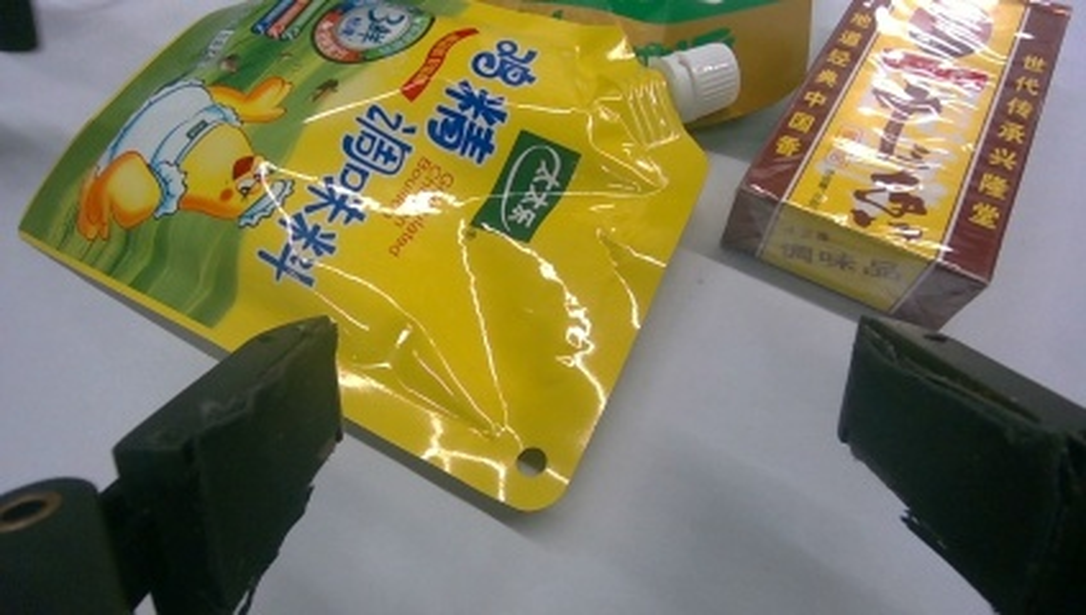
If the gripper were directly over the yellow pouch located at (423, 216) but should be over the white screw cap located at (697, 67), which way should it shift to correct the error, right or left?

right

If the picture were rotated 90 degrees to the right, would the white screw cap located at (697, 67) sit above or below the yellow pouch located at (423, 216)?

below

